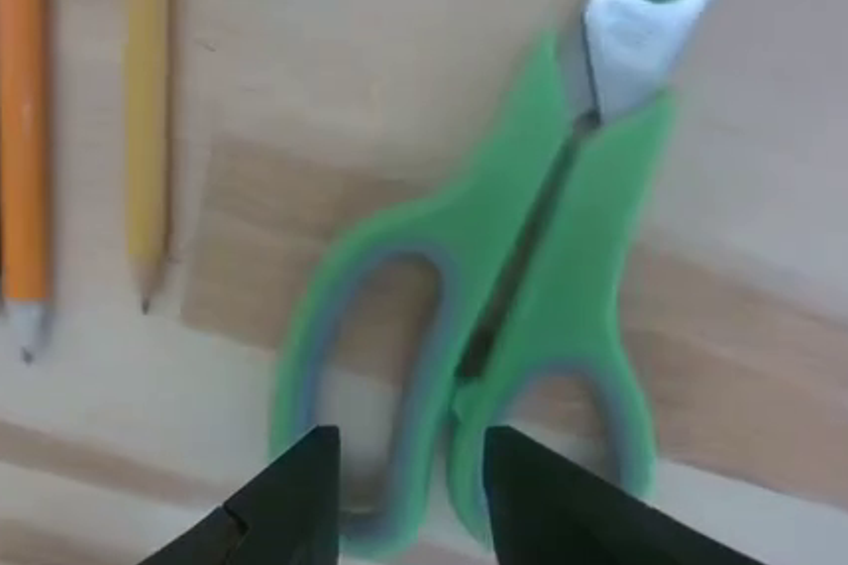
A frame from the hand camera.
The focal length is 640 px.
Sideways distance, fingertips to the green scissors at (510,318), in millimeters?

17 millimeters to the right

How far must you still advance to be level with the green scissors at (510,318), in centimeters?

1.2 centimeters

